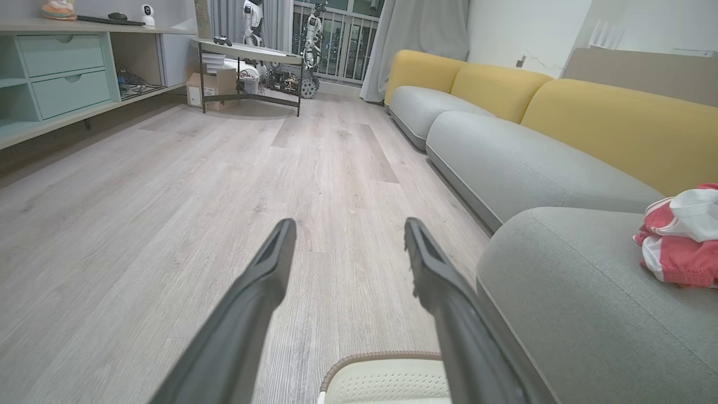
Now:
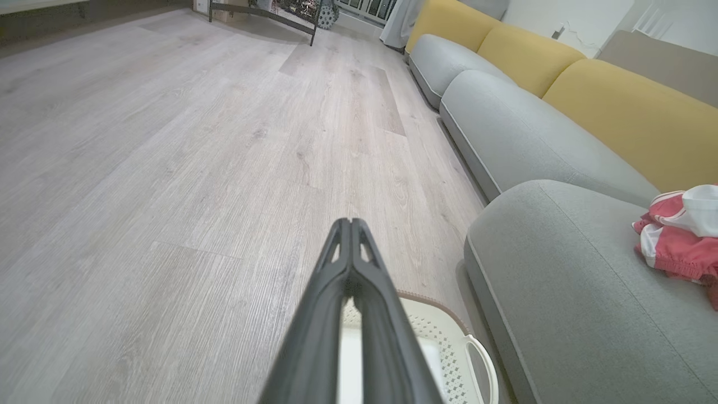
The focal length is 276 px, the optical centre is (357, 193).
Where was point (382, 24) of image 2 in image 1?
[360, 84]
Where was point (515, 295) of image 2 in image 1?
[537, 333]
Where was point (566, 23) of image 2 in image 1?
[526, 52]
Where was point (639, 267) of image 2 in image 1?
[650, 284]
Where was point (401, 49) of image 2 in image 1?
[381, 102]
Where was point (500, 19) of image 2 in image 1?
[465, 60]
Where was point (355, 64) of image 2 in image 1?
[341, 125]
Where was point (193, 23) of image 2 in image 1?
[189, 117]
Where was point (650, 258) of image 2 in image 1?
[658, 272]
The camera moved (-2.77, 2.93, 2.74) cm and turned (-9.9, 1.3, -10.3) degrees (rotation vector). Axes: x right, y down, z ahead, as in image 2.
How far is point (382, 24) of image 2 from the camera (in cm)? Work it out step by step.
Same point in image 1: (360, 84)
Lens distortion: small
With the camera's turn undone = (360, 84) rotated by (9.9, -1.3, 10.3) degrees = (379, 27)
Shift in x = 379 − 382 = -3 px, too small to triangulate
Depth by eye ≈ 353.5 cm
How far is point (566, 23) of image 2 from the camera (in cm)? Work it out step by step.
Same point in image 1: (526, 52)
Lens distortion: too large to triangulate
Depth by eye ≈ 209.8 cm
